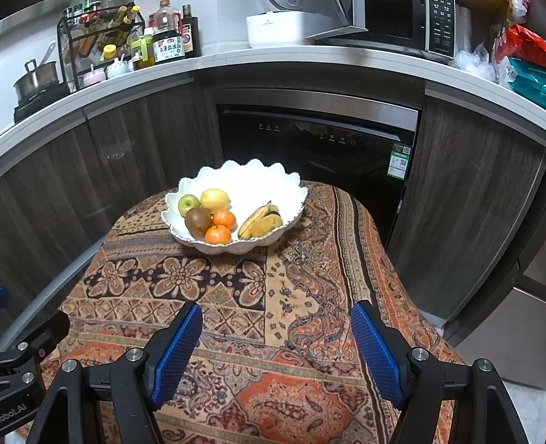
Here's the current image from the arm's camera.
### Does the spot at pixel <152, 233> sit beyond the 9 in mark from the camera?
Yes.

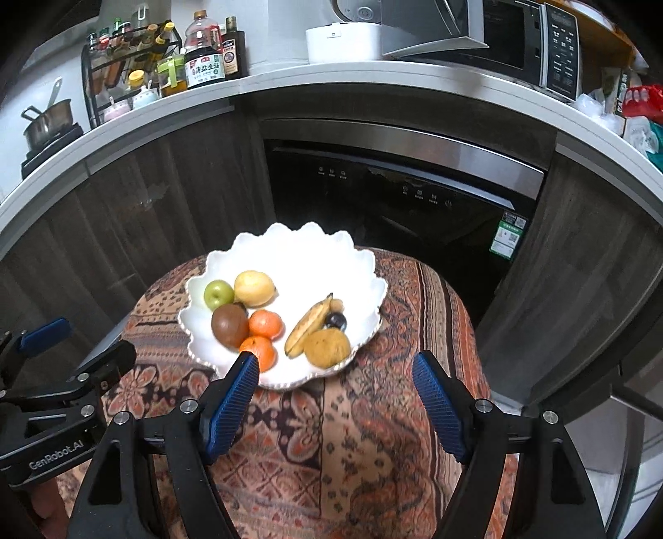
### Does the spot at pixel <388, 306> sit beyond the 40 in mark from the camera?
No.

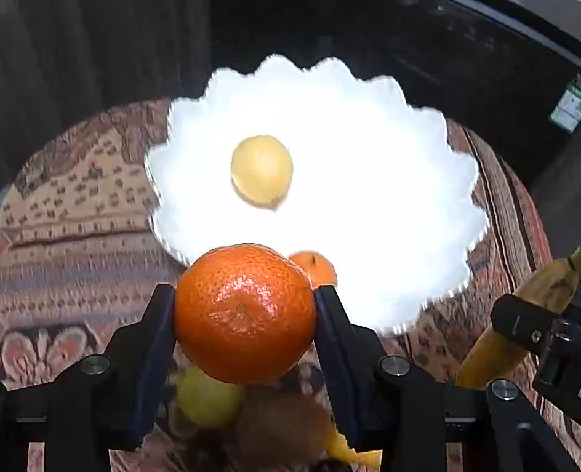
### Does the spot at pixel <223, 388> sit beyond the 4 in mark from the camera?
Yes.

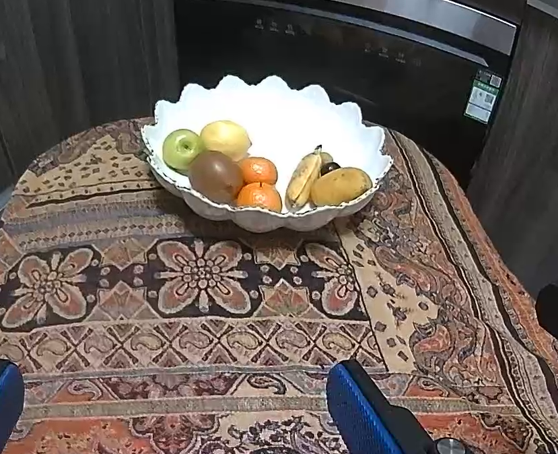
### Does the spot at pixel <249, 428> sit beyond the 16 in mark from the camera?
No.

